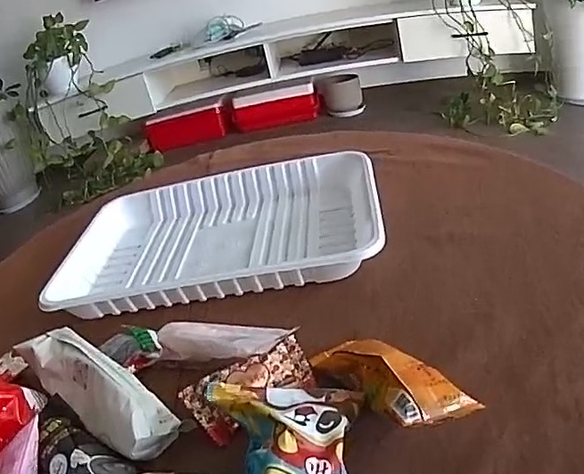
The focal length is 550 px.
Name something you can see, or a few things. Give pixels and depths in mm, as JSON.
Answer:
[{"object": "round table", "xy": [541, 363], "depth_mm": 256}, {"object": "white pouch", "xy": [109, 394], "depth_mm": 258}, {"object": "orange bag", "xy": [398, 394], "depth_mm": 221}, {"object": "empty white ribbed tray", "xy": [229, 233], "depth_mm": 467}]

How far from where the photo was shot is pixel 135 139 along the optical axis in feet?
7.881

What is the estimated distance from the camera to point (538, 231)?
36.7 cm

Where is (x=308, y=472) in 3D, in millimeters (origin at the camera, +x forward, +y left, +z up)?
(196, -6, -90)

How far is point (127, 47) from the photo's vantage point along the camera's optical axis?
2.431 m

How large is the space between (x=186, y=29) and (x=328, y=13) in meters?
0.647

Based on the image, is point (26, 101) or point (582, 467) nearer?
point (582, 467)

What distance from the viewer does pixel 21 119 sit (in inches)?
88.24

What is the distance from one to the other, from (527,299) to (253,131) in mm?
2168

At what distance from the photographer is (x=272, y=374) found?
274 millimetres

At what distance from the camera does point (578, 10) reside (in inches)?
72.63

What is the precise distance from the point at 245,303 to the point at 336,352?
0.108m

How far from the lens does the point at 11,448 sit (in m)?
0.247

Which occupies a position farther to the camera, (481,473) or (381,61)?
(381,61)

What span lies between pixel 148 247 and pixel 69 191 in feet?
6.773

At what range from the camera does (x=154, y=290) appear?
1.242 ft

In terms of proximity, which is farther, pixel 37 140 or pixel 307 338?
pixel 37 140

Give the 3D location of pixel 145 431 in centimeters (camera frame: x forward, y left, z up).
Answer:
(24.5, 7.2, -9.2)
